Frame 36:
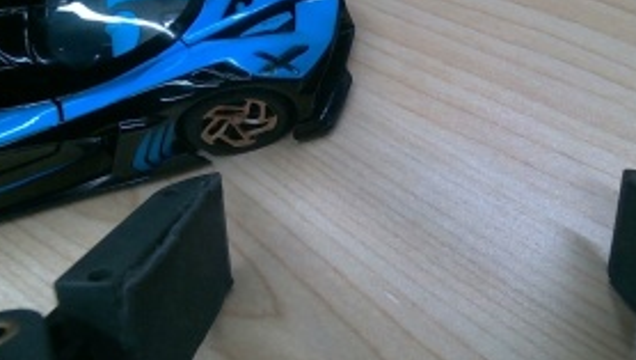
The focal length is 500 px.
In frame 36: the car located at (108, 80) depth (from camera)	0.10 metres
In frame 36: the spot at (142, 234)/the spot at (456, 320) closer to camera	the spot at (142, 234)
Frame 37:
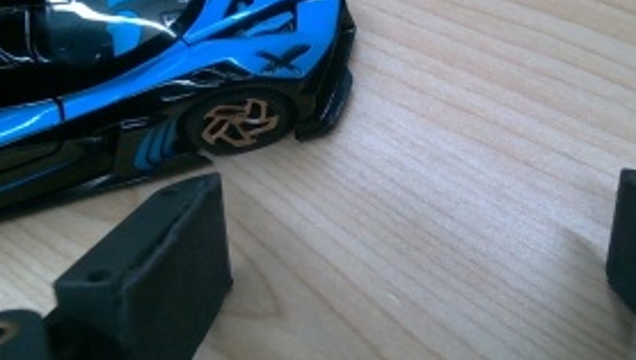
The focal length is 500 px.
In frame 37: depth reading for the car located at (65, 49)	0.10 metres
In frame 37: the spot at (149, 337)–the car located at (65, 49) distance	0.06 metres
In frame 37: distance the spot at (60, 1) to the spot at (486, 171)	0.10 metres
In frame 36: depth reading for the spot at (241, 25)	0.11 metres
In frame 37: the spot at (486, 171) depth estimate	0.11 metres
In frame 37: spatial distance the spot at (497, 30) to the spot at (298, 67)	0.06 metres
